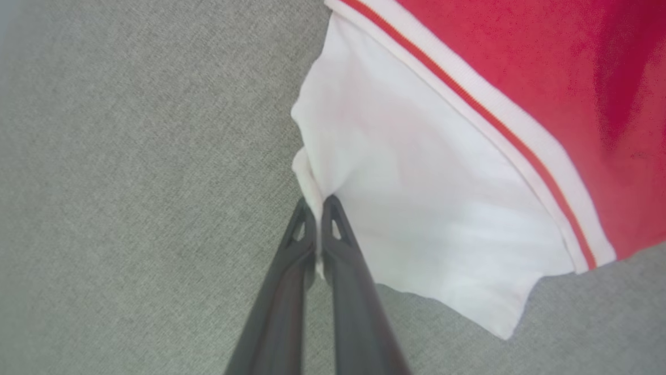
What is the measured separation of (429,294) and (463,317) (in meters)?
0.020

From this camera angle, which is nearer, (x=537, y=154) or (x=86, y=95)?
(x=537, y=154)

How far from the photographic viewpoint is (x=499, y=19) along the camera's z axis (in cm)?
11.5

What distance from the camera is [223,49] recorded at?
13.9 centimetres

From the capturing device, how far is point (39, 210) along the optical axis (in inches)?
6.97

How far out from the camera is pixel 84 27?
15.9cm

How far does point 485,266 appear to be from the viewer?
13.2cm

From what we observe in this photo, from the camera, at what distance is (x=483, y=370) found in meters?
0.141

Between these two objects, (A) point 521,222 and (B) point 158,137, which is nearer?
(A) point 521,222

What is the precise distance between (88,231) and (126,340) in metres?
0.073

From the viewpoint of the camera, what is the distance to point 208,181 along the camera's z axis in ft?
0.486

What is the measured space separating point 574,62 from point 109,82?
23.7 centimetres

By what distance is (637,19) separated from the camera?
108 millimetres

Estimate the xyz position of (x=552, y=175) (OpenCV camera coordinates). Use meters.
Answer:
(0.097, -0.006, 0.120)

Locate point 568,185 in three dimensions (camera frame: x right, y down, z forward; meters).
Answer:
(0.105, -0.001, 0.120)

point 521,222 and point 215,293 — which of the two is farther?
point 215,293

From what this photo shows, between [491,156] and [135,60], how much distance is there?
0.192 meters

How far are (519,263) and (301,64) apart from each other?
0.140 meters

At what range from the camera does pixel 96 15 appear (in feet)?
0.512

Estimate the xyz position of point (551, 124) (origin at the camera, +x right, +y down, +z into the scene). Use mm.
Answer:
(97, -28, 119)
